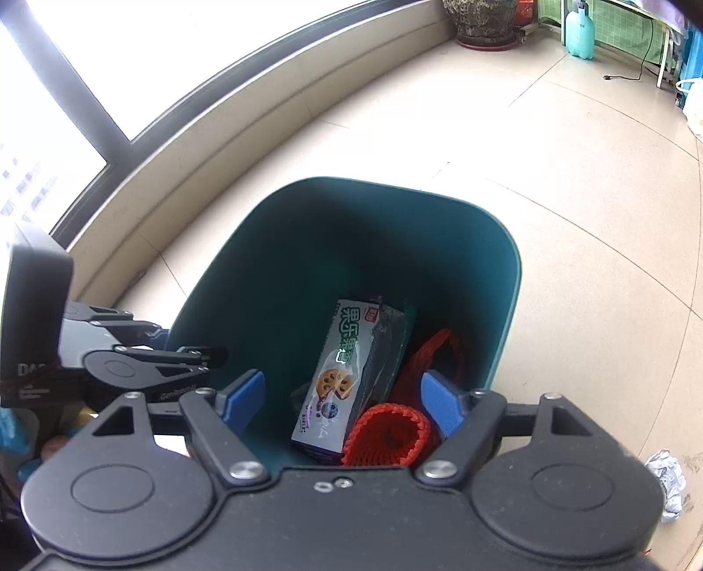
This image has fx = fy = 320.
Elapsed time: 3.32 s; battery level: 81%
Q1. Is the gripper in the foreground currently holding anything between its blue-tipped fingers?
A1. No, the gripper's fingers are open and do not appear to be holding anything.

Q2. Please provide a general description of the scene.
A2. The photo looks down over a gripper into a teal container that holds a printed snack package and a red mesh-like item. The container stands on a pale tiled floor beside a large window. A plant pot and a light blue bottle are visible in the background.

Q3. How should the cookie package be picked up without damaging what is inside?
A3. It should be grasped gently by its sides, as squeezing it firmly could crush any contents.

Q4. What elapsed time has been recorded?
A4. The recorded elapsed time is 3.32 s.

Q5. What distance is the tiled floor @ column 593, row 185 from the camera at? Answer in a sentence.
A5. By my estimate, the tiled floor @ column 593, row 185 is 47.7 cm from the camera.

